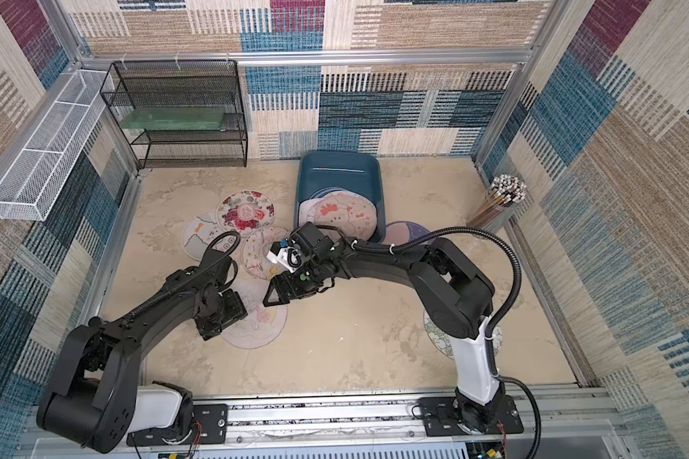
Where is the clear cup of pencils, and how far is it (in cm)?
(506, 191), 90.1 cm
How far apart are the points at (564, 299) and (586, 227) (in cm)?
19.9
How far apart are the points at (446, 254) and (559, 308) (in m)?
0.600
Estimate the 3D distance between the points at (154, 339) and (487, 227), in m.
0.890
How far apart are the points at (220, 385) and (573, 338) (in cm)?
84.9
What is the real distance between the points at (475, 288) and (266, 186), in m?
0.746
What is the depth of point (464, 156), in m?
1.264
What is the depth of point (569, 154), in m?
0.867
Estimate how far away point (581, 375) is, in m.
0.852
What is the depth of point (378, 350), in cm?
84.5
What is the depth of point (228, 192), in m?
1.138
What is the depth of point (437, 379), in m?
0.809
